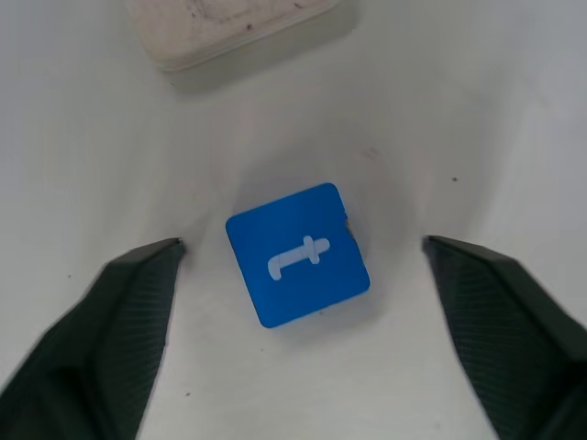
The breadth of the blue block is about 29 millimetres.
From the viewpoint of this photo, the blue block is 92 millimetres away.
